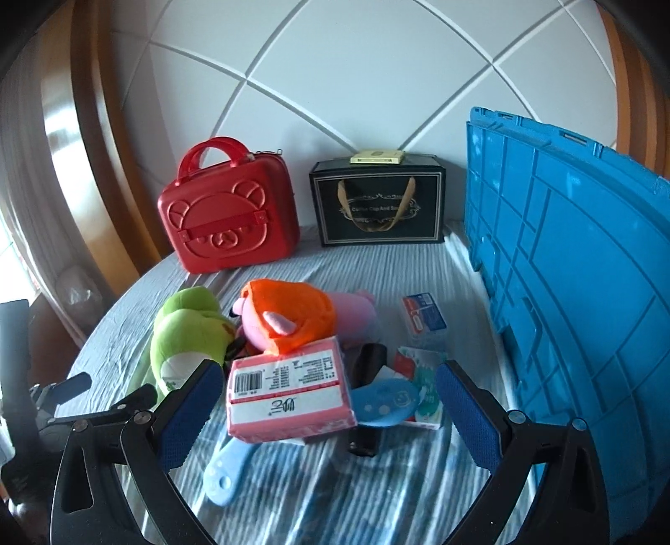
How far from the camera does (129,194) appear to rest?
58.9 cm

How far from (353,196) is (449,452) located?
1.553 feet

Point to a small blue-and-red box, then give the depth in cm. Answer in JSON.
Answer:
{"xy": [423, 315], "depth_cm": 35.7}

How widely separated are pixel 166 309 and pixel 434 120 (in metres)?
0.663

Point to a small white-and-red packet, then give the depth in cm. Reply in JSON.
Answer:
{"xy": [418, 365], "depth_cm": 30.9}

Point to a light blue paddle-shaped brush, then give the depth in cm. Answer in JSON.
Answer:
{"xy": [222, 474], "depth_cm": 20.7}

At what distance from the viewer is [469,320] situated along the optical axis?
368 mm

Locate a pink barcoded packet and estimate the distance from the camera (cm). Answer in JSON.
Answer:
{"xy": [288, 389], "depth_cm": 21.4}

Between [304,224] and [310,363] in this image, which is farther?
[304,224]

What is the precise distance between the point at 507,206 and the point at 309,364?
0.842ft

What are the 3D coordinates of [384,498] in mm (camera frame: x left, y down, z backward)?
(-58, 227, -203)

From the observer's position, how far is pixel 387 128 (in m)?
0.511

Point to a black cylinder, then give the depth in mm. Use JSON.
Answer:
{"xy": [366, 369], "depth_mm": 314}

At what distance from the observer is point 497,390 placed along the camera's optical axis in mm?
268

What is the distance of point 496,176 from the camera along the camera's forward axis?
228 millimetres

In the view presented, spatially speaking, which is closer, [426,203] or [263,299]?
[263,299]

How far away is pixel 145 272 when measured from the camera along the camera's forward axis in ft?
2.544

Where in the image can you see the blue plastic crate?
[586,293]

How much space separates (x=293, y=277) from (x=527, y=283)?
42.7 cm

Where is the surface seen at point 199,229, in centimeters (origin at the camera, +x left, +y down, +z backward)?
(27.6, -12.0, -48.9)

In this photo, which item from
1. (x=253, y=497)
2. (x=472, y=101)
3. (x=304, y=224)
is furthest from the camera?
(x=304, y=224)

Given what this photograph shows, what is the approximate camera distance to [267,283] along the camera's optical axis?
28.7cm

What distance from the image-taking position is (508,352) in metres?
0.294
